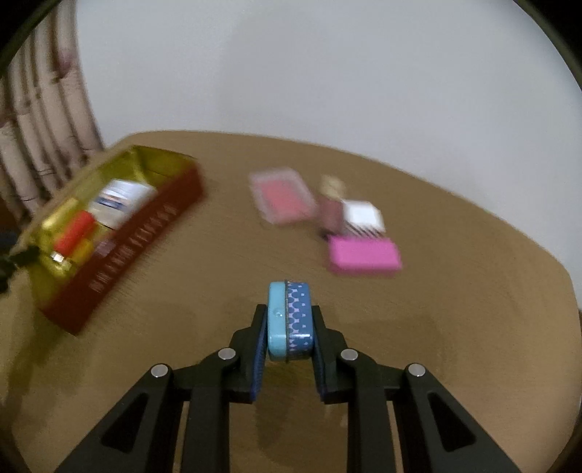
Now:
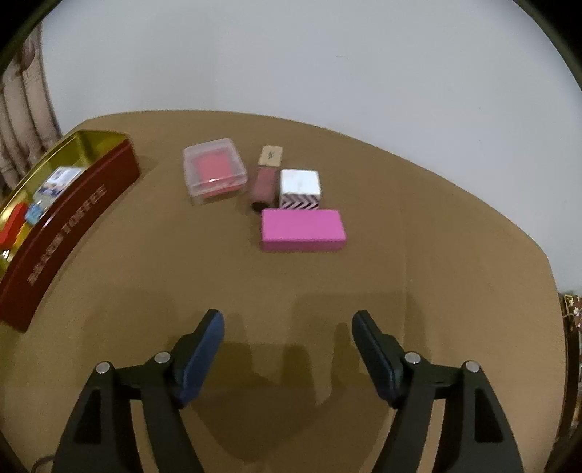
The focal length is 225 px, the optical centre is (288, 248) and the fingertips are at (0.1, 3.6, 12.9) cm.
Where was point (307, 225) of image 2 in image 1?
[368, 252]
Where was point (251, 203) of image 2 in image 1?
[319, 231]
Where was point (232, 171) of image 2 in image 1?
[301, 201]
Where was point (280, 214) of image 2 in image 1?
[345, 242]
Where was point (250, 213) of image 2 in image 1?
[318, 239]
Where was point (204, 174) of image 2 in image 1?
[274, 201]
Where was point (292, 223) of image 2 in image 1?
[355, 251]
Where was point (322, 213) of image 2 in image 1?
[379, 241]
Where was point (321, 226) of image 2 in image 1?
[379, 253]
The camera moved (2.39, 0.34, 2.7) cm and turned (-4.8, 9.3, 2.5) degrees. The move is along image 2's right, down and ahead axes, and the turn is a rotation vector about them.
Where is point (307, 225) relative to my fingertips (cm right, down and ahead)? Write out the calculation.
Match in image 1: (368, 252)
Lens distortion: too large to triangulate
Depth by eye ≈ 16.5 cm
Right of the camera = (x - centre x) · depth / focal length = (307 - 288) · 16.5 / 225 = 1.4 cm
Down from the camera = (y - centre y) · depth / focal length = (225 - 248) · 16.5 / 225 = -1.7 cm
Offset = (right, down, depth) - fingertips = (1.4, -1.7, 16.5) - (0.1, 3.6, 12.9) = (1.3, -5.3, 3.6) cm
Between the fingers? no
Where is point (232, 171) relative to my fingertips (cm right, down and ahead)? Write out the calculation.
Match in image 1: (301, 201)
Lens distortion: too large to triangulate
Depth by eye ≈ 18.1 cm
Right of the camera ≈ -4.8 cm
Down from the camera ≈ -6.7 cm
Offset = (right, down, depth) - fingertips = (-4.8, -6.7, 18.1) - (0.1, 3.6, 12.9) = (-4.9, -10.3, 5.2) cm
Between the fingers? no
